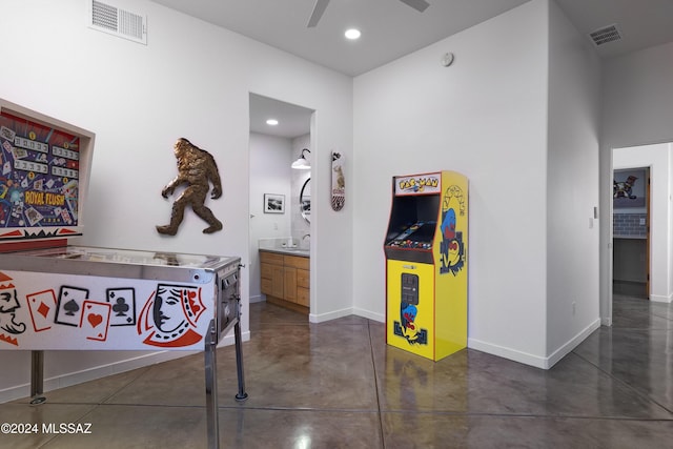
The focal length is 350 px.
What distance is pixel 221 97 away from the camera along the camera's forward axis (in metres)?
3.35

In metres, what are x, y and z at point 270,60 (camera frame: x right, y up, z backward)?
(-0.70, 1.75, -3.72)

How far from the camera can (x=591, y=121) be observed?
3.80m

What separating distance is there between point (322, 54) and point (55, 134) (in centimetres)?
273

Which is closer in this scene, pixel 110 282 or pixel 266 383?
pixel 110 282

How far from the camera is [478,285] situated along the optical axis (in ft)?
11.0

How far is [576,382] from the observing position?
8.76ft

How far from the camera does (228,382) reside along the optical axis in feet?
8.74

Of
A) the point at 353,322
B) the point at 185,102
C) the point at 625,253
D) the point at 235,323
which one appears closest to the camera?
the point at 235,323

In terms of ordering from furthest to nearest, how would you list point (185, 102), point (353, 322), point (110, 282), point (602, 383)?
1. point (353, 322)
2. point (185, 102)
3. point (602, 383)
4. point (110, 282)

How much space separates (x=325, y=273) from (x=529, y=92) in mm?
2806

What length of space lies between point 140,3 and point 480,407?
401cm

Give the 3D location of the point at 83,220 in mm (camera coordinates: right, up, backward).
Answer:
(-1735, 29, -2391)

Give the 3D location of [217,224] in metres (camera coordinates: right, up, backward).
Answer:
(-1.13, 0.00, -3.31)

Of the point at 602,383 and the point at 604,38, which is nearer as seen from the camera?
the point at 602,383

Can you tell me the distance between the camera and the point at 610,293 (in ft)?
13.4

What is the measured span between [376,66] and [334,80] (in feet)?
1.76

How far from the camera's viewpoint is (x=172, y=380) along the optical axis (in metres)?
2.71

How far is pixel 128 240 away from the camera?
2.85 metres

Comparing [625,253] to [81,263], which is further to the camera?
[625,253]

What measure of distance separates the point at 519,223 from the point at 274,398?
245 cm

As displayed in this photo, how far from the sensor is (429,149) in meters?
3.75

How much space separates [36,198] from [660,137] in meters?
5.57
